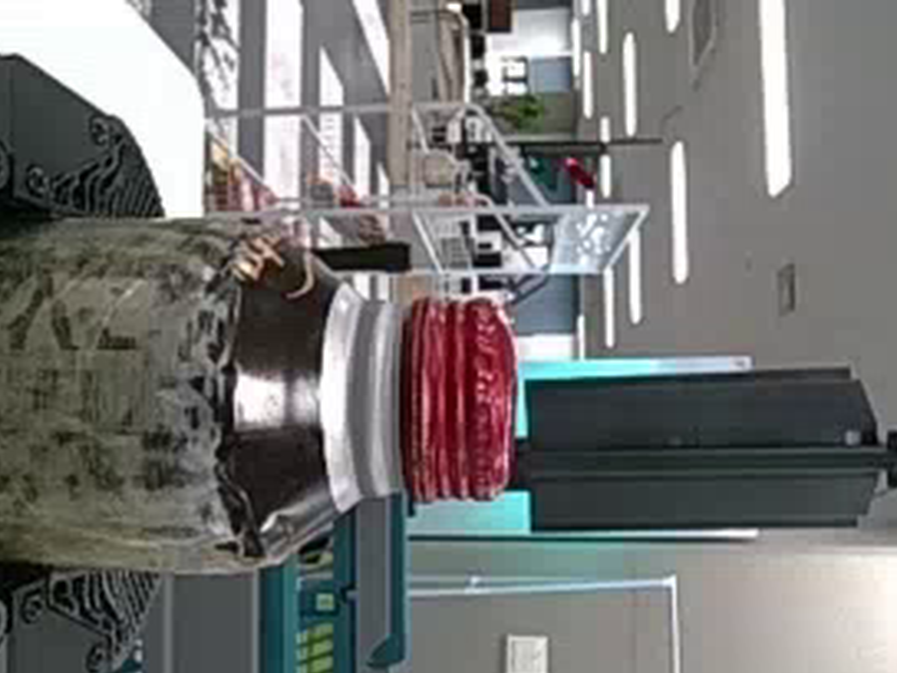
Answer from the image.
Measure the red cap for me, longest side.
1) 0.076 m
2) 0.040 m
2)
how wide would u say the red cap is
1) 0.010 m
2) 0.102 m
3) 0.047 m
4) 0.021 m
4)
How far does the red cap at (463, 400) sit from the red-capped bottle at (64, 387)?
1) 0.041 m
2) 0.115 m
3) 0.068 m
3)
